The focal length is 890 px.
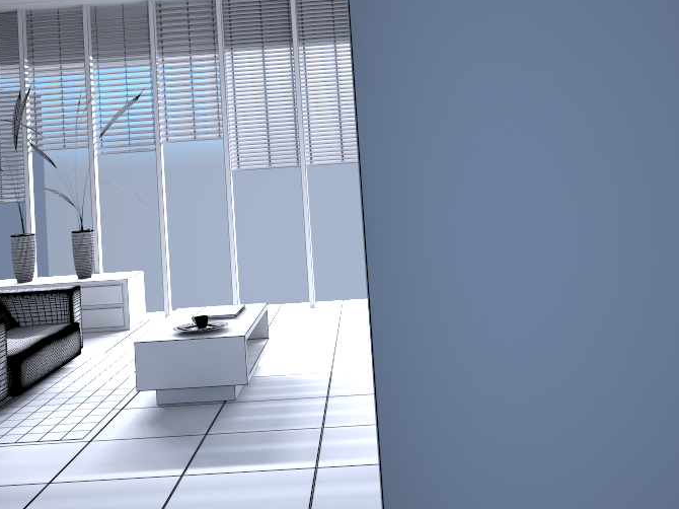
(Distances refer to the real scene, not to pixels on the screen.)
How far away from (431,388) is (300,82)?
252 inches

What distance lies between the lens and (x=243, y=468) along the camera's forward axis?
4.26 m

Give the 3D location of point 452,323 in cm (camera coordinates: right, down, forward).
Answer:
(29, 17, 237)

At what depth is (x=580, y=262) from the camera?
2347mm

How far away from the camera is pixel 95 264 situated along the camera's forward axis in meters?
8.66

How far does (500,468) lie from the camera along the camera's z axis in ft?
7.89

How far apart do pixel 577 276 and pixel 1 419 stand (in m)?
4.07

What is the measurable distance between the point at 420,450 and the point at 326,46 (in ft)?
21.7

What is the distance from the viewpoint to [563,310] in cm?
236

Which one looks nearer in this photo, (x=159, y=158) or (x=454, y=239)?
(x=454, y=239)

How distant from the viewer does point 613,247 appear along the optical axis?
7.68ft

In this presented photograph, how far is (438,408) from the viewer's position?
94.3 inches

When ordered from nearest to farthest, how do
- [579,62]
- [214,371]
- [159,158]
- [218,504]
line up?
[579,62]
[218,504]
[214,371]
[159,158]

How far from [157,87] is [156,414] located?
4103mm

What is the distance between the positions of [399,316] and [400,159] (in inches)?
16.0

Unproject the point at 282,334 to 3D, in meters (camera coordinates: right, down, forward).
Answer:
(-0.46, 0.63, 7.44)

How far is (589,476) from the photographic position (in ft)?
7.88

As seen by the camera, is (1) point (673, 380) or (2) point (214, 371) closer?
(1) point (673, 380)

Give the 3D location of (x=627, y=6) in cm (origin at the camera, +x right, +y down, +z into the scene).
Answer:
(76, -64, 227)

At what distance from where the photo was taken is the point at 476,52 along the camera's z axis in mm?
2298

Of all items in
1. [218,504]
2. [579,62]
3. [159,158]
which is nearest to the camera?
[579,62]

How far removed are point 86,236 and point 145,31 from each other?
2.14 m
